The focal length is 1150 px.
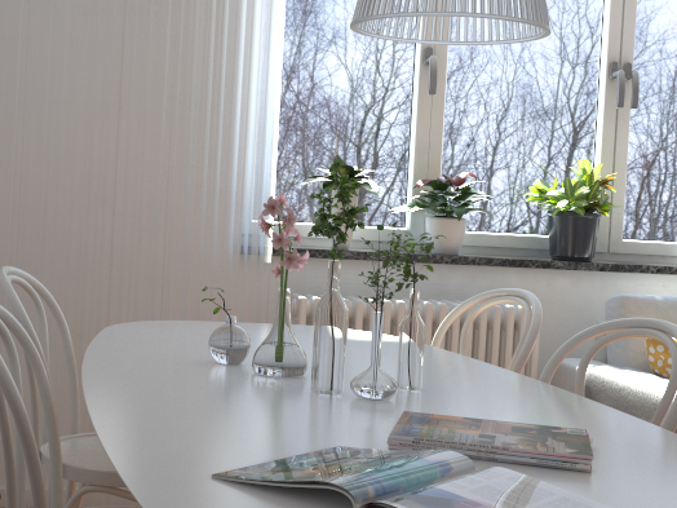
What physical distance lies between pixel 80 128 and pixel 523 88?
69.7 inches

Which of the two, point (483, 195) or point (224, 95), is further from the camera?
point (483, 195)

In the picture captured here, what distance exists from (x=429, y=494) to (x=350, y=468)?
122 mm

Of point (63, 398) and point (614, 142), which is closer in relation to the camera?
point (63, 398)

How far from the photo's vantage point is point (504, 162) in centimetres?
454

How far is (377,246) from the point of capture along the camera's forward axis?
440 centimetres

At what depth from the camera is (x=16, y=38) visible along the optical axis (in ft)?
12.3

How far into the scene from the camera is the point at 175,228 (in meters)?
3.89

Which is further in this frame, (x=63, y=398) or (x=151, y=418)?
(x=63, y=398)

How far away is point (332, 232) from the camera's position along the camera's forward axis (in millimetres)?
1991

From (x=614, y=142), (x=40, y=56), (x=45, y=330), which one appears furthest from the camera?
(x=614, y=142)

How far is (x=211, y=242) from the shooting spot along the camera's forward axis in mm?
3944

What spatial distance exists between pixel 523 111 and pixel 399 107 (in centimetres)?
50

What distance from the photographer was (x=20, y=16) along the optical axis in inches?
147

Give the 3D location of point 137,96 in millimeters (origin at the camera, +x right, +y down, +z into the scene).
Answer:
(-680, -534, 3823)

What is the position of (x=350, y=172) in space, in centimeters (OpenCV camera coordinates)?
(4, -29, 409)

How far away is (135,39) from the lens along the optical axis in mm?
3827

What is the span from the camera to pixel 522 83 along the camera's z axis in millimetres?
4542

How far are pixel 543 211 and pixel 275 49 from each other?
1.32 m

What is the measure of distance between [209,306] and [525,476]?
2.62 m

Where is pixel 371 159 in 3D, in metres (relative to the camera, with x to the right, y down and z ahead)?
(0.12, -0.36, 4.40)

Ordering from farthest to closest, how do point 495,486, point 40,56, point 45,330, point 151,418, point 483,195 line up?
point 483,195 → point 40,56 → point 45,330 → point 151,418 → point 495,486

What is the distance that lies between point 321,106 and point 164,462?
3.03 metres
